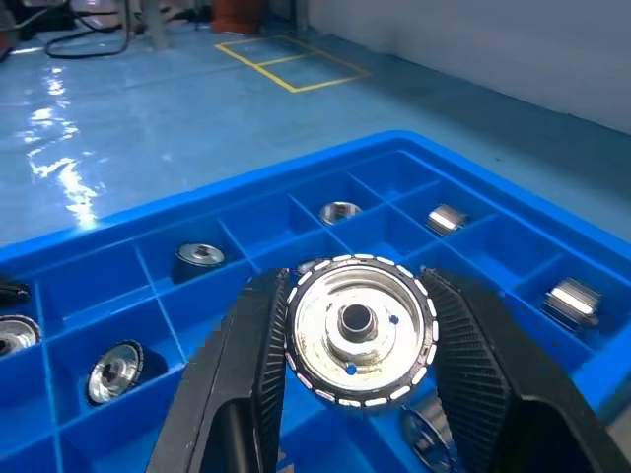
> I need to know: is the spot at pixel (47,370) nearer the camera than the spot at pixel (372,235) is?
yes
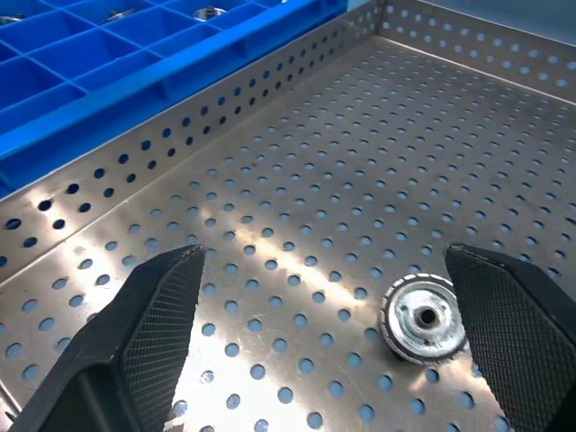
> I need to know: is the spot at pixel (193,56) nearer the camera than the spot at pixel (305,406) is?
no
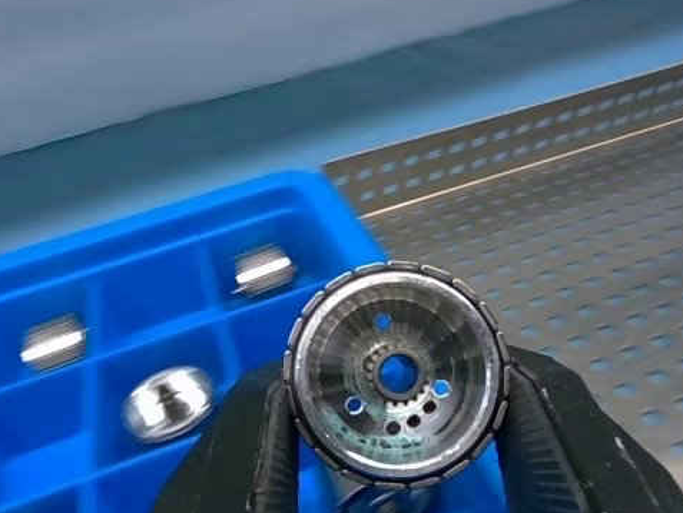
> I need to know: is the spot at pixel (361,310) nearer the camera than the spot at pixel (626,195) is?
yes
